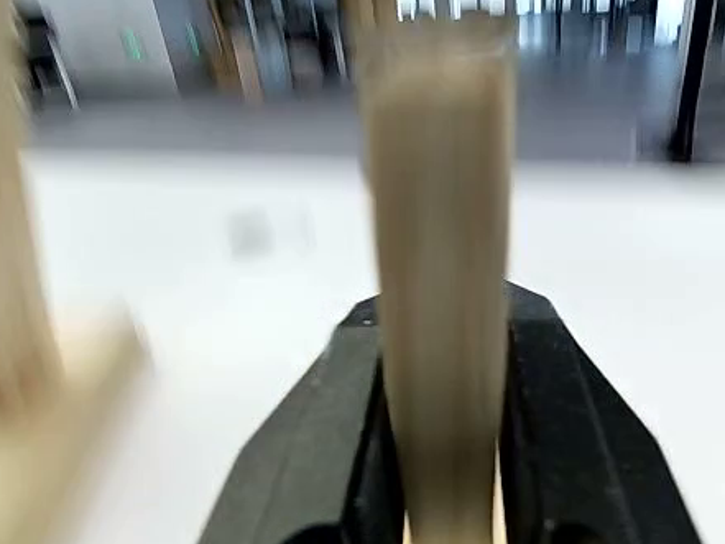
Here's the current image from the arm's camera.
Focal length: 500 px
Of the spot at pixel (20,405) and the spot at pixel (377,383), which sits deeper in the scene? the spot at pixel (20,405)
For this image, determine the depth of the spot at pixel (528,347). 6.8cm
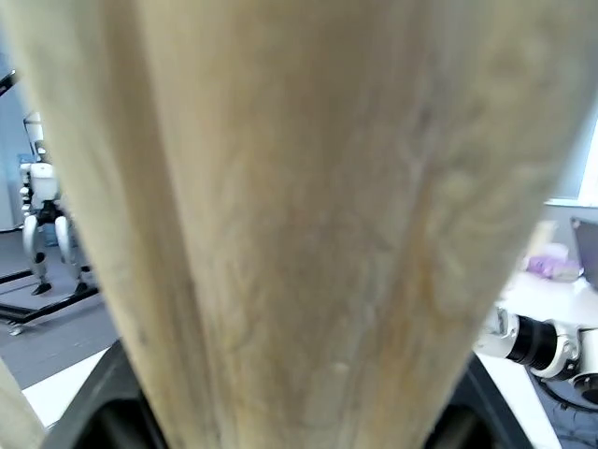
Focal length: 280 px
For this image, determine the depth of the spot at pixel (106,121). 4.1cm
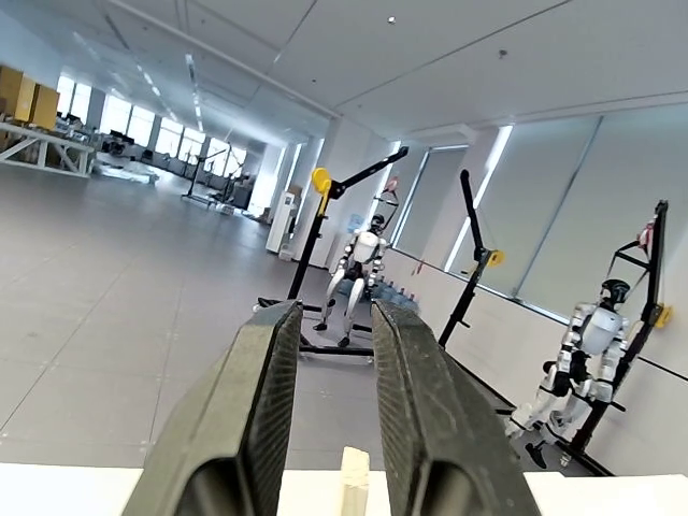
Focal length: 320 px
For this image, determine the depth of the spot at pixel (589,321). 175.7cm
